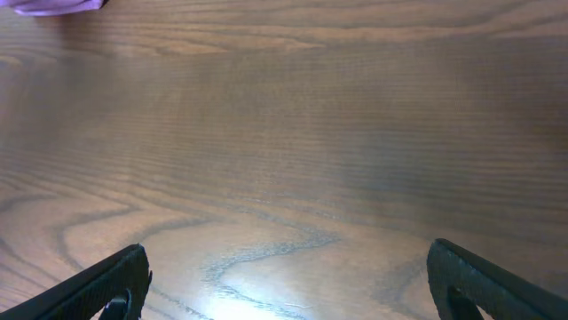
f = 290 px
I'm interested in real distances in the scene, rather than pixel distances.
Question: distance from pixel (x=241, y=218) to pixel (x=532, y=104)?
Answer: ~24.3 cm

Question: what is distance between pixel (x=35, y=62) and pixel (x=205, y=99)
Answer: Close to 30.2 cm.

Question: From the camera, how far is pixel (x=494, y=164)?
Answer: That's 20.7 cm.

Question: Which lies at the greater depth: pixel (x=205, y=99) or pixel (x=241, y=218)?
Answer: Pixel (x=205, y=99) lies farther out.

